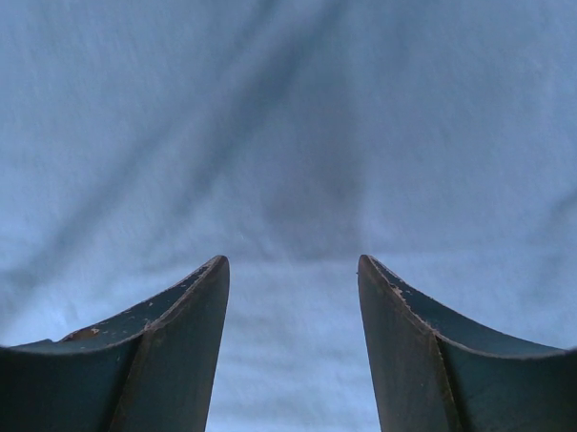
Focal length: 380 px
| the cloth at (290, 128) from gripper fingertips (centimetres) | 5 |
